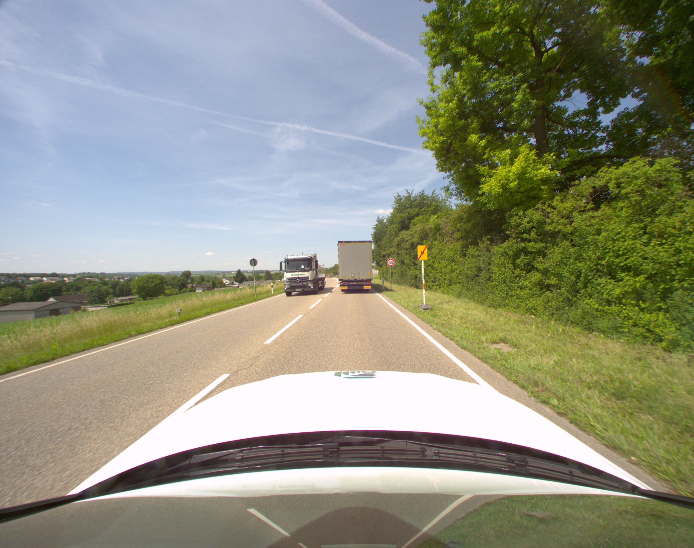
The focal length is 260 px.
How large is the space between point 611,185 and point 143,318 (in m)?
17.4

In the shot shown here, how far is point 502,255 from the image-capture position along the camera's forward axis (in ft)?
31.1

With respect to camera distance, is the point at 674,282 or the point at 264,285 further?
the point at 264,285

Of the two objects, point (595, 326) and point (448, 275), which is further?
point (448, 275)

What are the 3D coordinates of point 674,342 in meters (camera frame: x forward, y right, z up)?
(4.30, 5.33, -1.15)

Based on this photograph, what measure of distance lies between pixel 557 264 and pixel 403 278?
20370 mm

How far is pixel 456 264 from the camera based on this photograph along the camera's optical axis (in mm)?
13740

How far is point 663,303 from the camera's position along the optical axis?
4.77 meters

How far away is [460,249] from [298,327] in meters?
9.45

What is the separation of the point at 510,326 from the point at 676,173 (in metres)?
4.58

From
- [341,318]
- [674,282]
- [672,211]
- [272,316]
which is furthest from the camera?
[272,316]

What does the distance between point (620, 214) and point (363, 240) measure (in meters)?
14.3

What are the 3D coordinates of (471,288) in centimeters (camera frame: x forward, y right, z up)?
(1206, 556, -74)

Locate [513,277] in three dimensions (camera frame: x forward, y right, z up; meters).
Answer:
(9.08, 5.64, -0.17)

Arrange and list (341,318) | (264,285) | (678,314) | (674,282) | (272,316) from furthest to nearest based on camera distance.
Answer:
(264,285) > (272,316) > (341,318) > (674,282) > (678,314)

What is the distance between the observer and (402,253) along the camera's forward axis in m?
26.6

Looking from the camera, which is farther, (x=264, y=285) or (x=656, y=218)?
(x=264, y=285)

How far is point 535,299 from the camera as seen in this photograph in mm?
7875

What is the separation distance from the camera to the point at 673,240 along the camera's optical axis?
468 centimetres

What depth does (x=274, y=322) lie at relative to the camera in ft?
28.4

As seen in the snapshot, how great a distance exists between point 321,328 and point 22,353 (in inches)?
327

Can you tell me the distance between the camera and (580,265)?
6.45 meters

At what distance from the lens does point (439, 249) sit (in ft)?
55.5
